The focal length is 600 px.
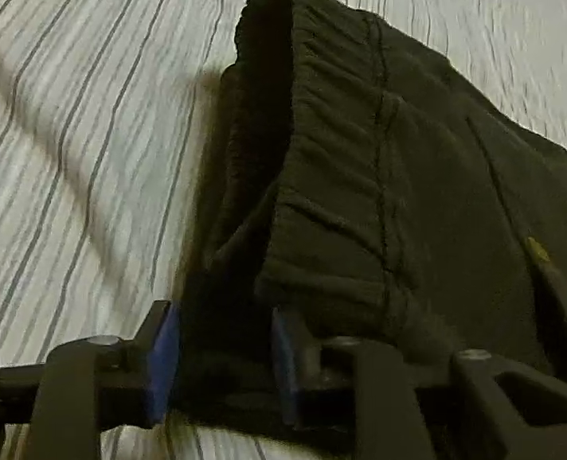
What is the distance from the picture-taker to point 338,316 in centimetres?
15.9

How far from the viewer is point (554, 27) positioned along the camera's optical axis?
855 mm

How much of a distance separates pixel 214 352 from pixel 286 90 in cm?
9.4

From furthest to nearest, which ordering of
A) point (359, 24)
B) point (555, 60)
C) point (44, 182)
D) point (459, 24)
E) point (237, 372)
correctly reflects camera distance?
point (555, 60) → point (459, 24) → point (359, 24) → point (44, 182) → point (237, 372)

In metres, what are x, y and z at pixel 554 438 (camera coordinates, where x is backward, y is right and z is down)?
(-0.069, 0.035, 0.027)

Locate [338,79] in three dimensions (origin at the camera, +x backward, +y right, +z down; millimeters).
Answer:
(-214, 21, -54)

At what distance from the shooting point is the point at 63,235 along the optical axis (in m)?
0.20

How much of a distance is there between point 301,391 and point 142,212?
0.14 m

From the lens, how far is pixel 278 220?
16.6cm

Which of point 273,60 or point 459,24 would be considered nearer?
point 273,60

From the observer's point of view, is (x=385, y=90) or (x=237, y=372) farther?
(x=385, y=90)

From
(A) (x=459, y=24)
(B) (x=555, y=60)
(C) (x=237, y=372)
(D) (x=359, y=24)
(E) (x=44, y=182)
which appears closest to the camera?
(C) (x=237, y=372)

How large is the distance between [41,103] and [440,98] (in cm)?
16.7

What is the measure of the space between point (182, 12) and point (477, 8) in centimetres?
48.6

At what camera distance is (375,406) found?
8.3 cm

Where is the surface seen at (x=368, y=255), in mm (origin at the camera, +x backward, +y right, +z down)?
(-173, 25, 7)

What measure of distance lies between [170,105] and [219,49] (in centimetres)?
7.1

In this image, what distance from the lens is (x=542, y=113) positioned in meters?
0.60

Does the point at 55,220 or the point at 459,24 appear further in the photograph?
the point at 459,24

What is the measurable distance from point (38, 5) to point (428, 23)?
15.99 inches

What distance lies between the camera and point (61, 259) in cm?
19.3

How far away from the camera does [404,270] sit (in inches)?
7.00

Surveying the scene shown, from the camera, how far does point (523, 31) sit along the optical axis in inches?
28.91
